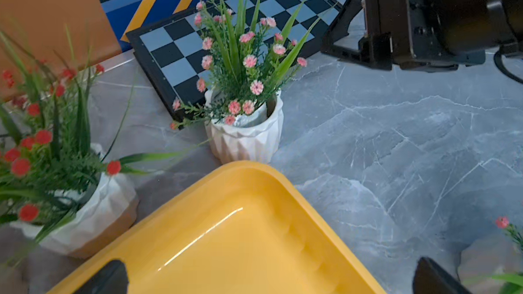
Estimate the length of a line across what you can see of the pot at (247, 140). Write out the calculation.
Real span ≈ 8.8 cm
Opposite edges: (212, 152), (282, 124)
Span in pixels = √((282 − 212)² + (152 − 124)²) = 75 px
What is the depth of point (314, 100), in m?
0.426
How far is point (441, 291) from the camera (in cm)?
8.2
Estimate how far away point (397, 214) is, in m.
0.342
